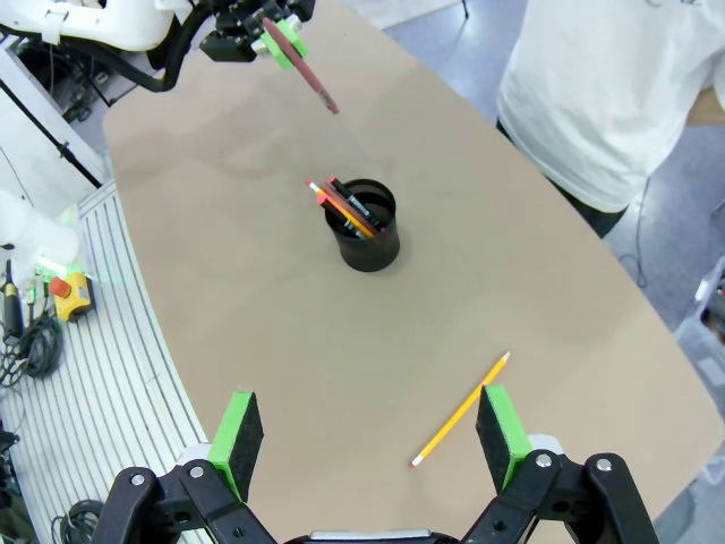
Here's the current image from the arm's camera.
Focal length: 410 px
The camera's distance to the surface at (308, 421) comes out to 0.49 m.
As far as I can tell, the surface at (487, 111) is 1.83 m from the camera.
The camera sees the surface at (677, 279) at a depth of 1.39 m.
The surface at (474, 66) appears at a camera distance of 1.96 m.
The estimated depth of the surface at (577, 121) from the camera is 0.56 m.
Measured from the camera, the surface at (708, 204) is 1.48 m away.
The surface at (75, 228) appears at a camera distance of 0.82 m.
